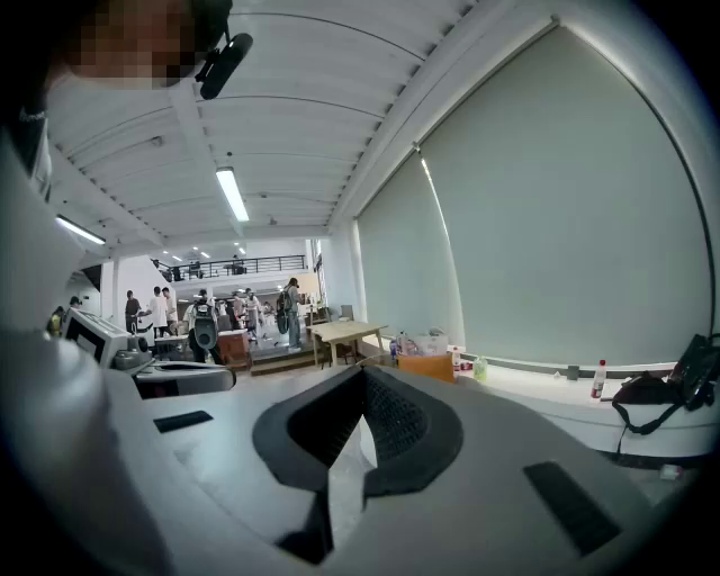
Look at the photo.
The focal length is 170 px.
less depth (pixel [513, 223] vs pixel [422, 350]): pixel [513, 223]
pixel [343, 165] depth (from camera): 2.1 m
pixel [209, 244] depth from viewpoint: 2.9 m
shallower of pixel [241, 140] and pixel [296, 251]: pixel [241, 140]
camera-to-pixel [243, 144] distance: 1.3 m
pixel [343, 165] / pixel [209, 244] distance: 3.2 m
